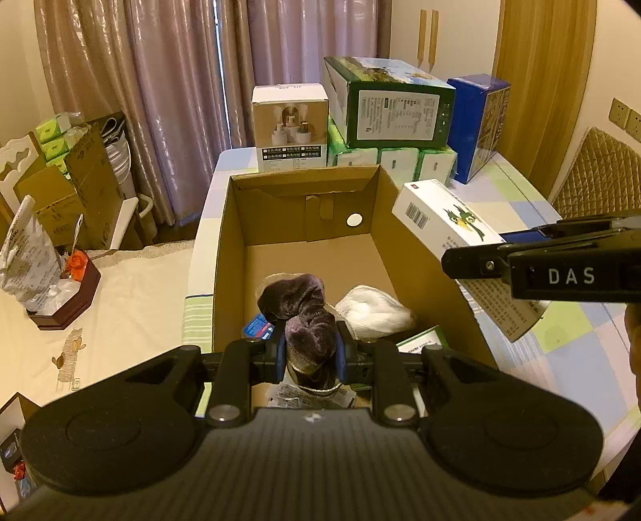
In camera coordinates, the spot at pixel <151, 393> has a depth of 6.1 cm.
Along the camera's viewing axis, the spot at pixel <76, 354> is 58.7 cm out.
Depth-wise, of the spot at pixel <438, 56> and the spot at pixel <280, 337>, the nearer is the spot at pixel <280, 337>.
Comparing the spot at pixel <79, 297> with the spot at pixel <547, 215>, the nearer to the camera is the spot at pixel <547, 215>.
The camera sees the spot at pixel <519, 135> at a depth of 75.2 cm.
